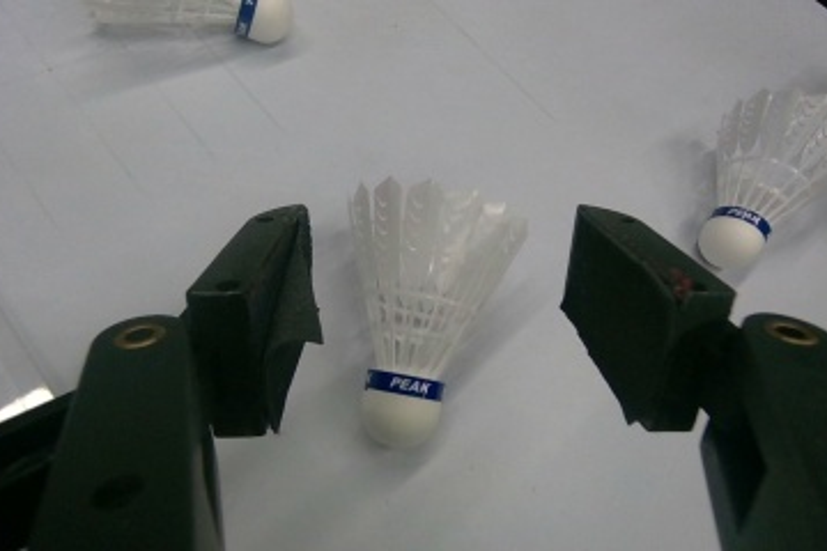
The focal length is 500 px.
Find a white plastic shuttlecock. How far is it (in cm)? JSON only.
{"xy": [793, 141], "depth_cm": 21.7}
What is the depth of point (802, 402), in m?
0.06
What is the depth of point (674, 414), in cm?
8.2
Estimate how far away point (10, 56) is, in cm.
20.0
